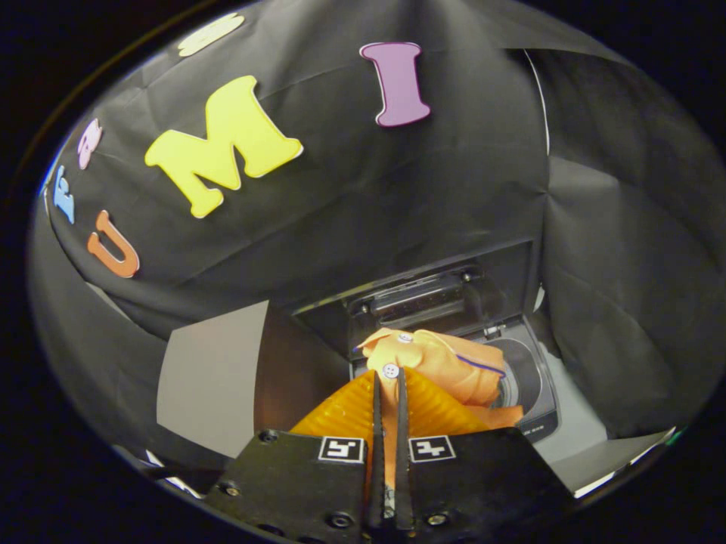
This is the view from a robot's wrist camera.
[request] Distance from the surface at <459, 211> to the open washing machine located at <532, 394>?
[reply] 23.6 inches
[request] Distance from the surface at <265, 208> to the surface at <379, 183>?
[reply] 11.5 inches
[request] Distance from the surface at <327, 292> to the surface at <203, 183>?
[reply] 23.2 inches
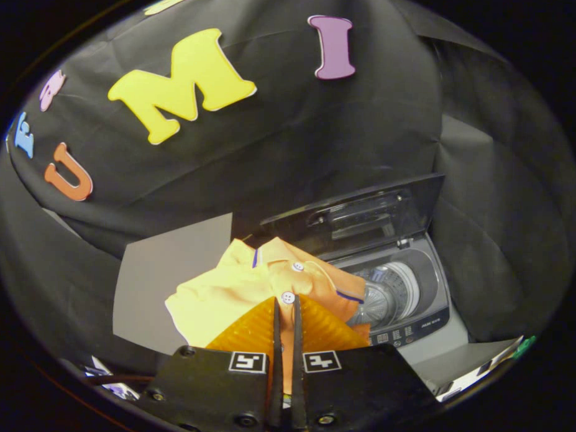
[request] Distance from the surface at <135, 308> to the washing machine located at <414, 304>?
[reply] 25.2 inches
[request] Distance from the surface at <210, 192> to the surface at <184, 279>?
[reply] 18.8 inches
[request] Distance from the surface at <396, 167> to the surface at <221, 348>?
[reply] 33.9 inches
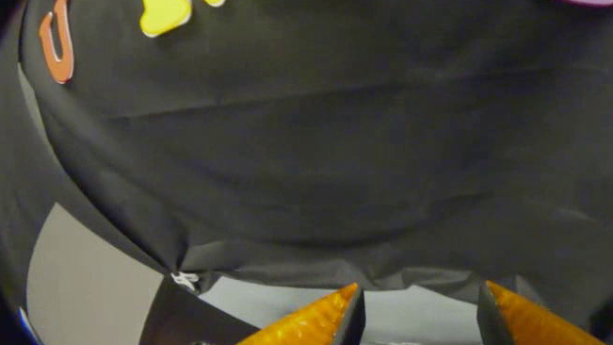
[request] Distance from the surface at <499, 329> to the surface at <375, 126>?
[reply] 14.1 inches
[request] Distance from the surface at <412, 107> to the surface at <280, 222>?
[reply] 17.7 inches
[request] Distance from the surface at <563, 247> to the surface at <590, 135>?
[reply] 13.2 inches
